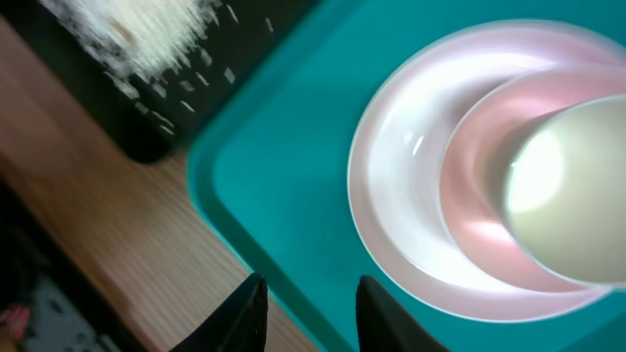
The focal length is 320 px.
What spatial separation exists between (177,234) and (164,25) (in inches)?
6.61

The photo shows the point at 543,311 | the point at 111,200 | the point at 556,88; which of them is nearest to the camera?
the point at 556,88

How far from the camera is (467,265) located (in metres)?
0.223

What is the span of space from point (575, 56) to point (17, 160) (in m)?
0.447

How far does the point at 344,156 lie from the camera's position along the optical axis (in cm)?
23.1

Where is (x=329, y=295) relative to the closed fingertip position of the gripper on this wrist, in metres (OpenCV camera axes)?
(0.015, 0.059, 0.152)

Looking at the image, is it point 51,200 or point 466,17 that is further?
point 51,200

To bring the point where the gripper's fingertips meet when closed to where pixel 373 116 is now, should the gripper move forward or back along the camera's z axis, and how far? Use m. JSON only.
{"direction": "forward", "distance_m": 0.119}

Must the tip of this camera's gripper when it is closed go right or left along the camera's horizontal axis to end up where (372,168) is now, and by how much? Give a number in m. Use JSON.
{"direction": "right", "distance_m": 0.044}

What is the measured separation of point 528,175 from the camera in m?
0.205

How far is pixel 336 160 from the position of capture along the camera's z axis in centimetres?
23.2

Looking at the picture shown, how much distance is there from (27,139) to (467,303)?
39.7 centimetres

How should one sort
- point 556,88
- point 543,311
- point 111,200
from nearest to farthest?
point 556,88
point 543,311
point 111,200

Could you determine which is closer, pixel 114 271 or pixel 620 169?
pixel 620 169

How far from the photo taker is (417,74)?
20.4 centimetres

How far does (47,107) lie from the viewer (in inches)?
10.96

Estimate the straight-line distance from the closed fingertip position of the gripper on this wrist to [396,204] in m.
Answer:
0.144

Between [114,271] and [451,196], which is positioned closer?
[451,196]

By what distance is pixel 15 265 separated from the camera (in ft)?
0.862

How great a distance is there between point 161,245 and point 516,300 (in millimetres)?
279

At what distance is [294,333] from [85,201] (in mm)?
219

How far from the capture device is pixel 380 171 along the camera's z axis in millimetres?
222

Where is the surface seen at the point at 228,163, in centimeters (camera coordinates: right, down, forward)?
(-6.4, -0.9, 24.9)

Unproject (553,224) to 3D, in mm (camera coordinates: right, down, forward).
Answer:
(157, 32, 204)

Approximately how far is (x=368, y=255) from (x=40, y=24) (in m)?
0.323

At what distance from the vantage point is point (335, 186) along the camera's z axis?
0.235 m

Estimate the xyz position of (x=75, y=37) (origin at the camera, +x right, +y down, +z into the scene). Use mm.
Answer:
(-196, -115, 263)
